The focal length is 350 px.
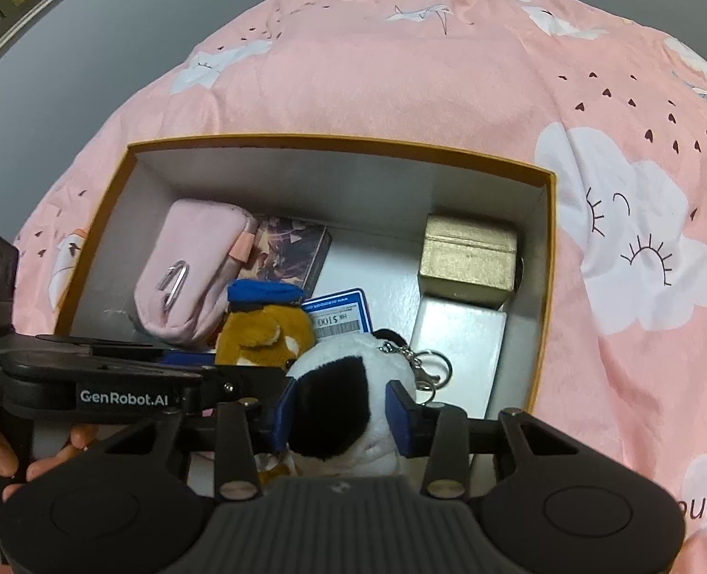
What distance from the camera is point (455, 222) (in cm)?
20.4

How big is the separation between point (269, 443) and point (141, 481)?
0.044 meters

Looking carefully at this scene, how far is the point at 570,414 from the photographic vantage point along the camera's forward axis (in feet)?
0.590

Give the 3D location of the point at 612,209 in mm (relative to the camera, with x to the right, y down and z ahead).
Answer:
(211, -66, 227)

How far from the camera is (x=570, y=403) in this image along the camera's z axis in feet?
0.599

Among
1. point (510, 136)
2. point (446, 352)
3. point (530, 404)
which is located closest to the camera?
point (530, 404)

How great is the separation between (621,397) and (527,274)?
124mm

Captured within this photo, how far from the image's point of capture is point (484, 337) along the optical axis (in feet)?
0.681

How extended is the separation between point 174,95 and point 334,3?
289 mm

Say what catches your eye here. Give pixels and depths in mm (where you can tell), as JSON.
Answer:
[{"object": "blue card", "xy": [340, 315], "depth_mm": 249}, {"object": "black-and-white plush keychain", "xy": [345, 402]}, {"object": "box", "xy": [349, 145], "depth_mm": 175}, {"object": "bear", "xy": [264, 336], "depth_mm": 196}]

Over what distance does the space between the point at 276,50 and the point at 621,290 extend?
39.4cm

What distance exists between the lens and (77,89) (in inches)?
29.96

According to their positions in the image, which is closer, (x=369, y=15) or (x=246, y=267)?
(x=246, y=267)

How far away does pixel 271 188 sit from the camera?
23.7cm

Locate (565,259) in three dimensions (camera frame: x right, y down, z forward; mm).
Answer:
(143, -20, 208)

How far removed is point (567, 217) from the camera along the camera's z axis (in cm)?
22.6

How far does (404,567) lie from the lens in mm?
36
